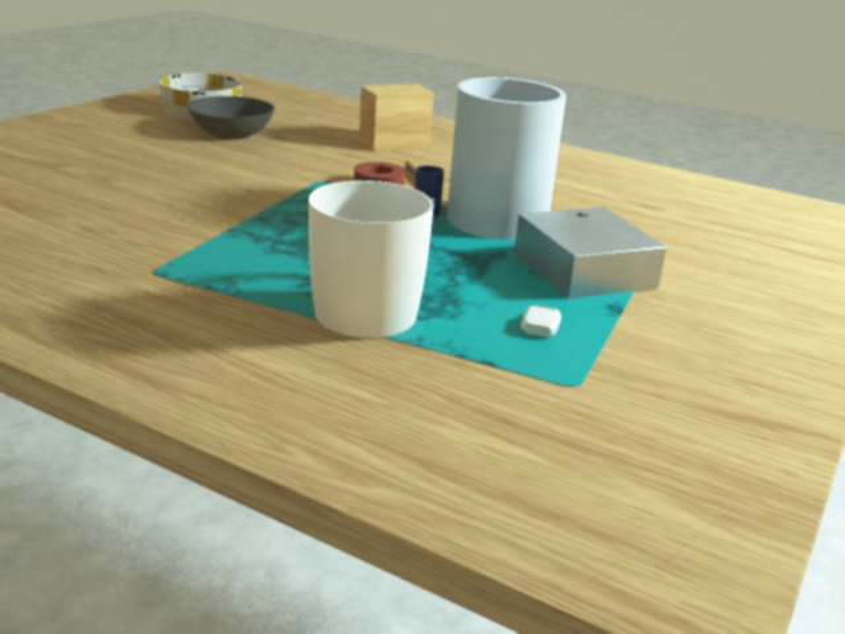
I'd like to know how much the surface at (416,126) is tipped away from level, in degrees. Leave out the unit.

90

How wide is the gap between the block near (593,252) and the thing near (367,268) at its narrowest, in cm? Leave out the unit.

13.9

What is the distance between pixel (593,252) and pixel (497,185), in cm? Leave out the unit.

14.8

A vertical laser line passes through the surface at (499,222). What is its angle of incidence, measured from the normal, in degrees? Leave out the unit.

90

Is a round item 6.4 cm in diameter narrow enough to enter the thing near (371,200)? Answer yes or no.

yes

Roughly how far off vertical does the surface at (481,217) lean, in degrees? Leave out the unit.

0

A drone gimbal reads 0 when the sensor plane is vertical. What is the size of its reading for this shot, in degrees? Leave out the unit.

27

